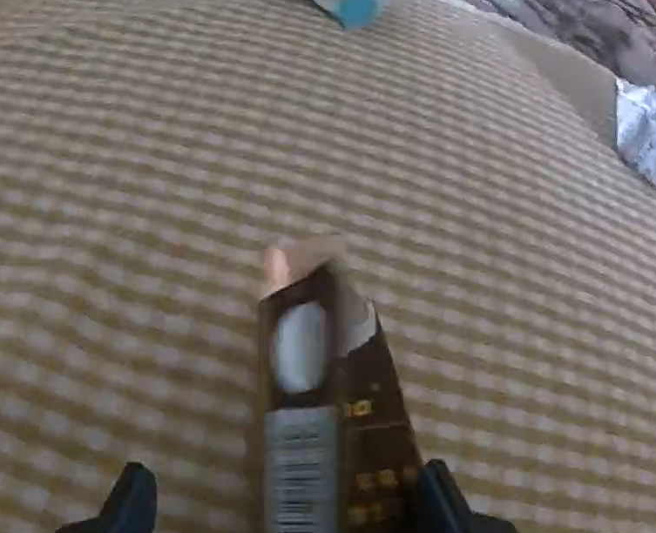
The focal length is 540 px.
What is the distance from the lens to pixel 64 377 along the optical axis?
13.2 centimetres

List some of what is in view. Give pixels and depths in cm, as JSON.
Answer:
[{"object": "checked beige cloth", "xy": [31, 208], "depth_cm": 16.1}, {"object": "untouched brown carton", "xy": [336, 452], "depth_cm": 10.9}]

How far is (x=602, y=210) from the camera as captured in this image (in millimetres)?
240

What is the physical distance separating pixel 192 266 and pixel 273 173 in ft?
0.169

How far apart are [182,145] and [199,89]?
0.123ft

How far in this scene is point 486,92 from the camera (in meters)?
0.272

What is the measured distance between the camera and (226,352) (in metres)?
0.149

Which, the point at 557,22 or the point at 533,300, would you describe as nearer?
the point at 533,300

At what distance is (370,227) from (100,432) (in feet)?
0.373

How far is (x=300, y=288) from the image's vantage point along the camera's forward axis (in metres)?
0.130

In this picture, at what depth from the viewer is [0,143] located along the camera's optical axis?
17.6 centimetres

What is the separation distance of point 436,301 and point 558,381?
5.3 cm

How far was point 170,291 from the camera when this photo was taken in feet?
0.512

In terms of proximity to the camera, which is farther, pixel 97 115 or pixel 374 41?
pixel 374 41

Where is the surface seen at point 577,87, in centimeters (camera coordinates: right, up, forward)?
(16.5, 12.3, 31.6)

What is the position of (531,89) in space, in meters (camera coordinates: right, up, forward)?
(0.122, 0.108, 0.293)

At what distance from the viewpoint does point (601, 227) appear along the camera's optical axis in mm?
232

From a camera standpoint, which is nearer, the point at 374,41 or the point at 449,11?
the point at 374,41
